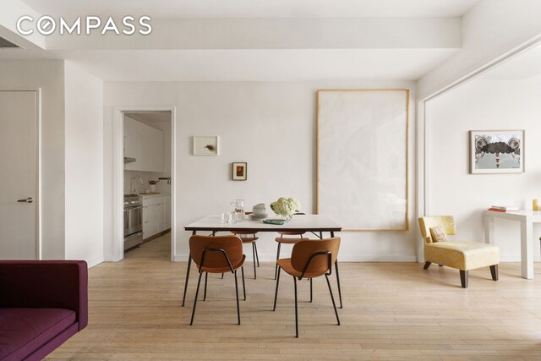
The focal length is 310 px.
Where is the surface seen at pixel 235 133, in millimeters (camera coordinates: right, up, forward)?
(-513, 693, 4480)

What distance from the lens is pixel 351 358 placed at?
2066mm

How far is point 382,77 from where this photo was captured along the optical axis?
4312mm

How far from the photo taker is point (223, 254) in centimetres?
246

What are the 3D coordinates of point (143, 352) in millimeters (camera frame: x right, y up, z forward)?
(-887, -1202, 2135)

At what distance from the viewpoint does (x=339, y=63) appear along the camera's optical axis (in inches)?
149

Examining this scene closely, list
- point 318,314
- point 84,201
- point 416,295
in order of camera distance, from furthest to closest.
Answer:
1. point 84,201
2. point 416,295
3. point 318,314

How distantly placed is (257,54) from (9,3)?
7.96 feet

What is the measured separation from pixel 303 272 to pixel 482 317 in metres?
1.72

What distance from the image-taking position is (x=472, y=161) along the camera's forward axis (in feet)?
14.6

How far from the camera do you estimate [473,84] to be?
4496mm

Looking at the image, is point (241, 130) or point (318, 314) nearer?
point (318, 314)

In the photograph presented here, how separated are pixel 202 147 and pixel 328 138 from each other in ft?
6.02

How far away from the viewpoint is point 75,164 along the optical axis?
152 inches

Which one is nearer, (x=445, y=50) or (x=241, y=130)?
(x=445, y=50)

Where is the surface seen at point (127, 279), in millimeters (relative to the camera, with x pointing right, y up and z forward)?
(-1726, -1192, 3689)

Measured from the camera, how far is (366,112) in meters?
4.43

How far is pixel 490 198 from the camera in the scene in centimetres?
448

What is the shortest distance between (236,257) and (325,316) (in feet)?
3.16

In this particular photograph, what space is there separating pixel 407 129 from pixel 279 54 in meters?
2.21

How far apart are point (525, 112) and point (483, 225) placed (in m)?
1.77

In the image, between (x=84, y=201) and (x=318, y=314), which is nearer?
(x=318, y=314)

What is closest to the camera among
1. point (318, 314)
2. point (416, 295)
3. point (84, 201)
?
point (318, 314)
